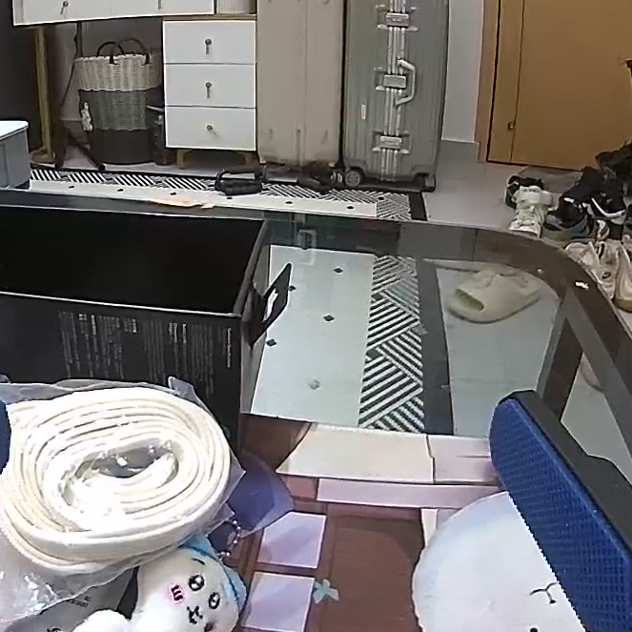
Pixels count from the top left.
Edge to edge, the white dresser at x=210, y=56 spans 1 foot.
